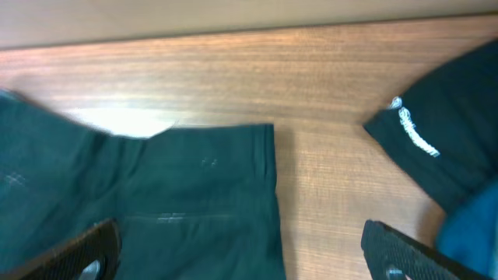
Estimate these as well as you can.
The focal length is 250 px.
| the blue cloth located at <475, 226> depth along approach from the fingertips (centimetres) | 8 |
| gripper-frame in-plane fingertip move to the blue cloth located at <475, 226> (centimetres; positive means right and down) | [18, 7] |
